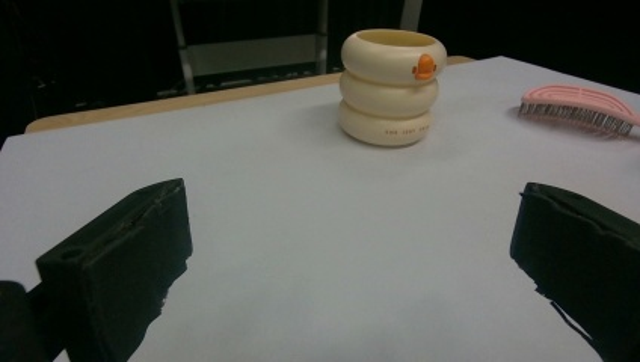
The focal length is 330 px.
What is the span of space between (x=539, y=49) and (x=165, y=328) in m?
1.423

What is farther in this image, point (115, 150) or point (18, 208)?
point (115, 150)

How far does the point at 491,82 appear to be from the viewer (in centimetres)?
52.8

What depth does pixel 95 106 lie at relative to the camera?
5.150 ft

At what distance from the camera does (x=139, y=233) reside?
69 mm

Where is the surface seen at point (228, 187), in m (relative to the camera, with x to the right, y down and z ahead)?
(-0.077, 0.005, 0.276)

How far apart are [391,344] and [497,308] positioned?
0.070 m

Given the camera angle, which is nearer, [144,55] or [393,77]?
[393,77]

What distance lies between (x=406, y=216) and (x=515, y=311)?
93mm

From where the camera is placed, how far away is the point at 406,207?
10.37 inches

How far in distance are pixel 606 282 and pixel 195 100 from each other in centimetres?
50.1

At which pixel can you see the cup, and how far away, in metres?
(391, 74), 0.294 metres

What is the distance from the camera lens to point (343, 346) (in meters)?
0.170

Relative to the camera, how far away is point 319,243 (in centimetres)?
22.9

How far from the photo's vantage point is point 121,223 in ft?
0.220

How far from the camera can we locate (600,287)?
2.55 inches

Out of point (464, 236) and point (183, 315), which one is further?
point (464, 236)

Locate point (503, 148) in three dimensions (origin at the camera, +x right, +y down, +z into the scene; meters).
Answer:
(0.196, -0.035, 0.348)
